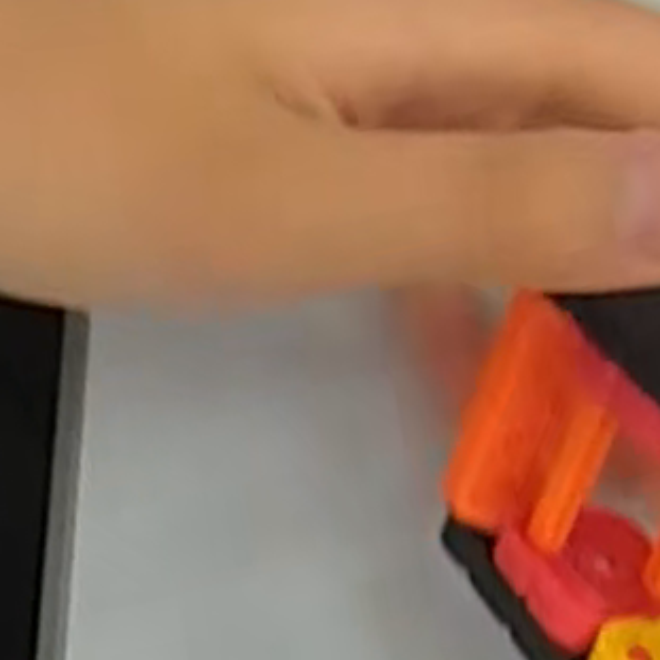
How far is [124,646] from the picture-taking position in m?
0.28

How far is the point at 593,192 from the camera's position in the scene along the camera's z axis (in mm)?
181

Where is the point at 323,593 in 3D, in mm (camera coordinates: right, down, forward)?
(-1, 46, 275)

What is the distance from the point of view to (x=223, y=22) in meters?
0.20

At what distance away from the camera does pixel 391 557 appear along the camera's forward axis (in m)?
0.27

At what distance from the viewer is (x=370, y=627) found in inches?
10.70

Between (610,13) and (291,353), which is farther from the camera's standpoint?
(291,353)

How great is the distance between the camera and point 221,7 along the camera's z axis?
20.3 centimetres

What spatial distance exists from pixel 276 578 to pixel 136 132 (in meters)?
0.11

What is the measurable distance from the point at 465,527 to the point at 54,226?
0.258 ft

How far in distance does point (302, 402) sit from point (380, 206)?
0.10m

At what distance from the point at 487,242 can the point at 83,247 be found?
0.168ft

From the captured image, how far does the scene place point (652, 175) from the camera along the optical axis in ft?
0.59

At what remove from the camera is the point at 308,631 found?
0.896ft

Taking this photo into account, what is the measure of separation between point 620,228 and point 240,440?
0.12m

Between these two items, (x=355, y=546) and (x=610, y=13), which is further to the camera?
(x=355, y=546)

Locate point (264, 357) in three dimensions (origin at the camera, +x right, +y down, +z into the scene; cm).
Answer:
(-1.2, 0.5, 28.8)

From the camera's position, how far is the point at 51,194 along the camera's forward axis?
0.20 m

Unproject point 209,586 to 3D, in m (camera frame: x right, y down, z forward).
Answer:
(-0.021, 0.045, 0.278)

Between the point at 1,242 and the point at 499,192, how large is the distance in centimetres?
6.6

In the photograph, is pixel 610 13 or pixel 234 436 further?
pixel 234 436
